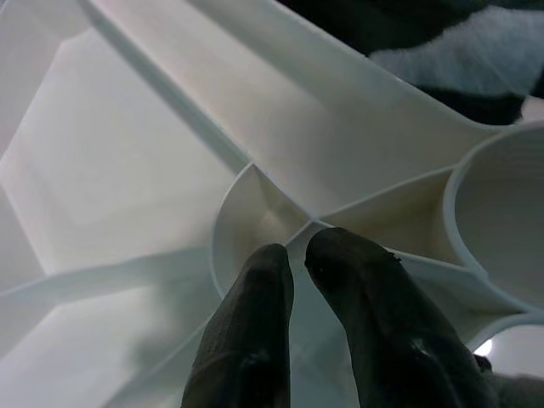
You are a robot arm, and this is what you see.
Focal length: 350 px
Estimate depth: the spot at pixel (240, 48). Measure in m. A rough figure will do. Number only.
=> 0.19
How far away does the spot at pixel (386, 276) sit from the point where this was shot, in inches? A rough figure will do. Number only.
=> 3
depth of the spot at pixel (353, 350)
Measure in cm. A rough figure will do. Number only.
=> 7
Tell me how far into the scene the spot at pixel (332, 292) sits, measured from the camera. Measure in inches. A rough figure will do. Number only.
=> 3
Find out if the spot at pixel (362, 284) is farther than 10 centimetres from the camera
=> no
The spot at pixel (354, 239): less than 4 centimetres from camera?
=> no
